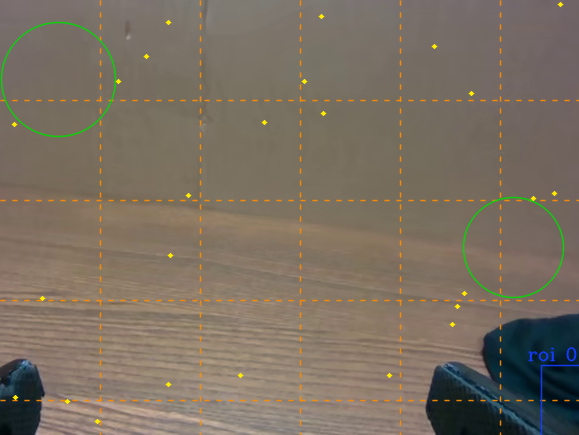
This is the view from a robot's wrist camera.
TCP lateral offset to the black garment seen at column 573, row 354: Right: 0.30 metres
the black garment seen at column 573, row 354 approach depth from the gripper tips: 0.22 metres
